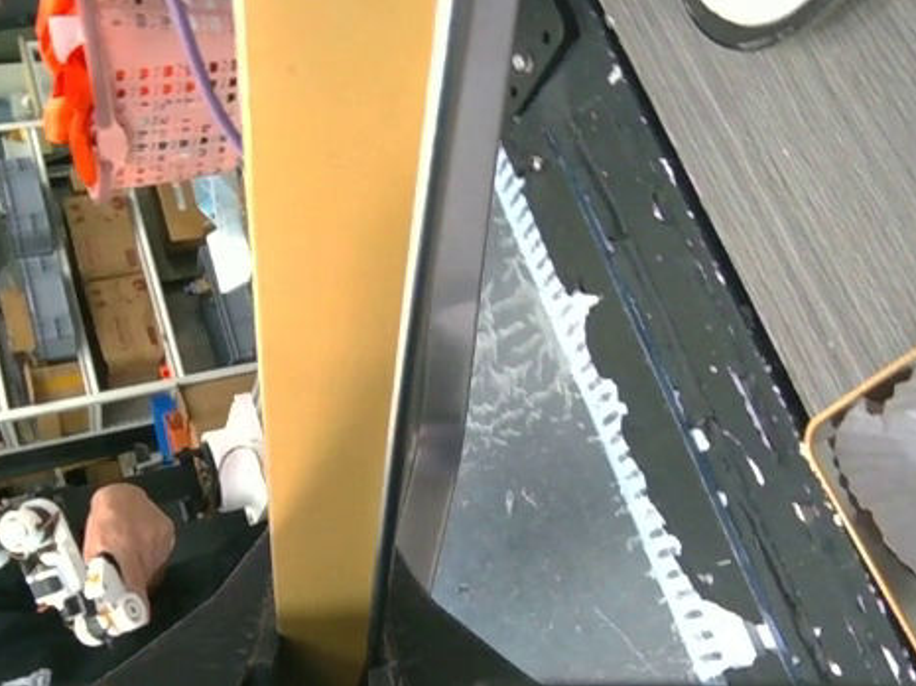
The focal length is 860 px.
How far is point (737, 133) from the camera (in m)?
0.349
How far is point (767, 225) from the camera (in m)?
0.345
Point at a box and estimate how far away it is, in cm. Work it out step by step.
Location: (99, 221)
Edge pixels: (71, 241), (135, 229)
Span in the image = sqrt((135 - 71)^2 + (241 - 229)^2) = 65 px
Real span ≈ 30.7 cm
Depth = focal length * real span / span in the image = 860 * 30.7 / 65 = 406.2 cm
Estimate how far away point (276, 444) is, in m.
0.082
